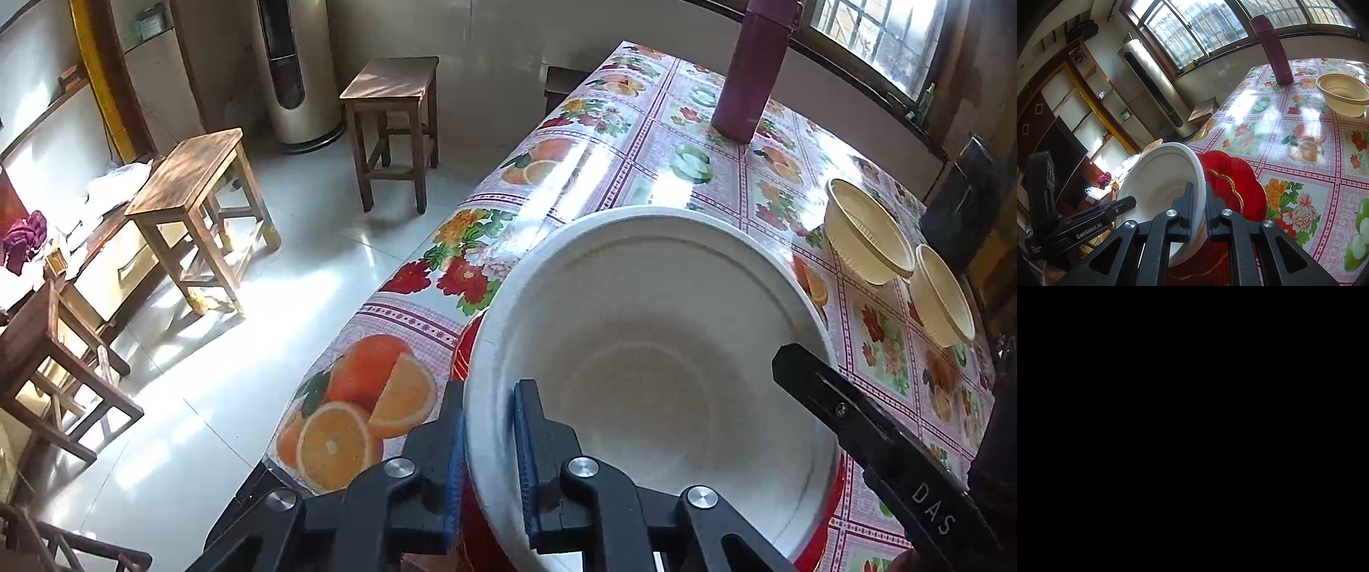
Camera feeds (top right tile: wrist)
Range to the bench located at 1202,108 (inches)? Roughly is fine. 51 inches, roughly.
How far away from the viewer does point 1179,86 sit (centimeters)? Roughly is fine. 182 centimeters from the camera.
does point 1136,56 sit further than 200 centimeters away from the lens No.
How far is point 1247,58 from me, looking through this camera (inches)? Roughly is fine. 39 inches, roughly.
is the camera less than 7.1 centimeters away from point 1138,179 No.
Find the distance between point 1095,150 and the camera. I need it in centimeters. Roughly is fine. Approximately 151 centimeters.
